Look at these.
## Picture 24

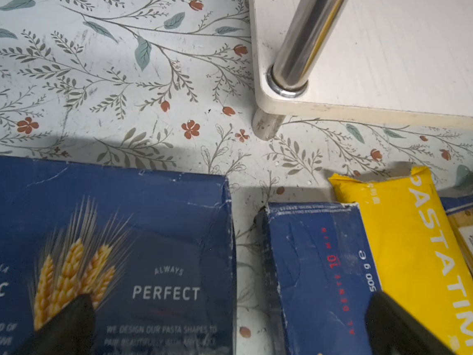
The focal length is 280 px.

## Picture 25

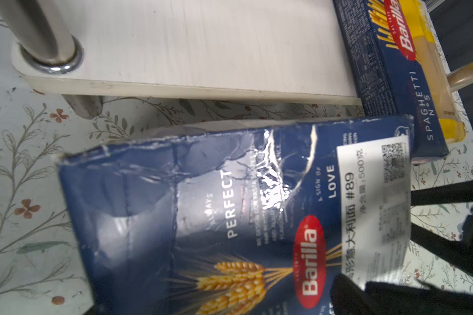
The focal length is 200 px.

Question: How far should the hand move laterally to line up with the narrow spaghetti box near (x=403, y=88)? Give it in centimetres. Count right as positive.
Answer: 16.8

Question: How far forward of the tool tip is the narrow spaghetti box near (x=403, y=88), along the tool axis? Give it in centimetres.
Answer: 14.4

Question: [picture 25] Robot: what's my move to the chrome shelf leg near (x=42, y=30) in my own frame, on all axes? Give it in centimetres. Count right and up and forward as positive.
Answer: [-9.8, 10.3, 6.2]

